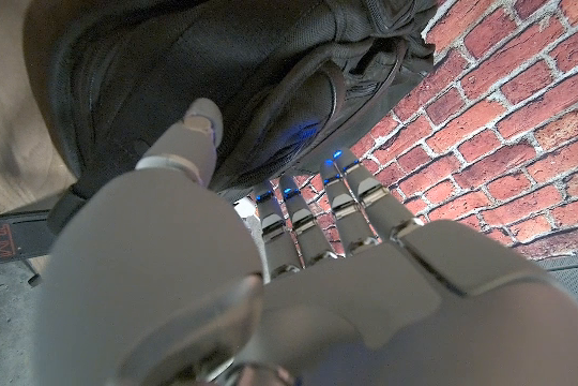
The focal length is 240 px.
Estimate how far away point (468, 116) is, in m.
0.63
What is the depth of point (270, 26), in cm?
14.3
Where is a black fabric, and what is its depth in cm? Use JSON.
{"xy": [306, 65], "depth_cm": 15.3}
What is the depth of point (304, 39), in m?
0.15
